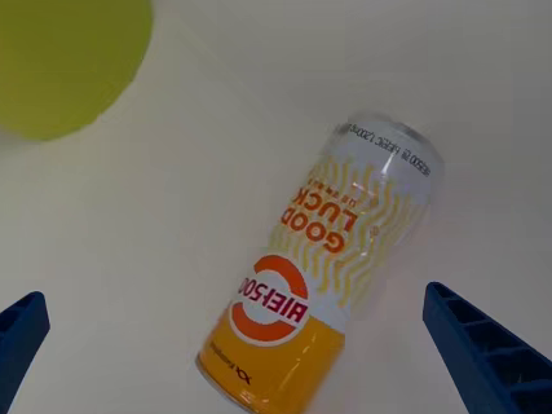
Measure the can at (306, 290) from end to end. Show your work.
Actual size ≈ 13.3 cm
Edge pixels: (238, 404), (405, 126)
Size in pixels = √((405 - 238)² + (404 - 126)²) = 324 px
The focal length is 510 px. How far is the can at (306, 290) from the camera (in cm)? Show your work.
Distance = focal length · actual size / size in pixels = 510 · 13.3 / 324 = 20.9 cm
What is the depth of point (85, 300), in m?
0.31
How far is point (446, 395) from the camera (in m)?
0.21
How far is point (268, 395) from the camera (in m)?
0.20
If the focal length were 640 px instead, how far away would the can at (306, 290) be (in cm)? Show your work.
Distance = focal length · actual size / size in pixels = 640 · 13.3 / 324 = 26.3 cm
